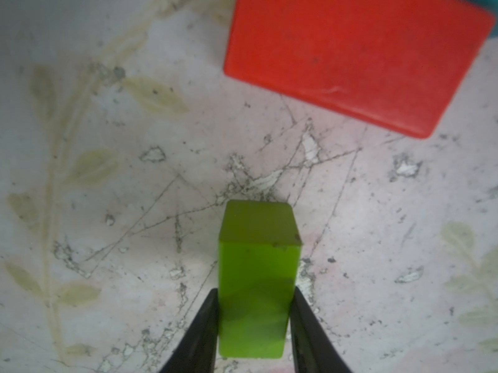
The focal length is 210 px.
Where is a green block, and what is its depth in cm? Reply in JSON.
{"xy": [257, 251], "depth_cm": 7.4}
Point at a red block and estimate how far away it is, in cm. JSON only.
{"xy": [354, 64], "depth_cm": 5.1}
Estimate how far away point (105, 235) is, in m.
0.10
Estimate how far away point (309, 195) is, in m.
0.10
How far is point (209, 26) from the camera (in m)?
0.07
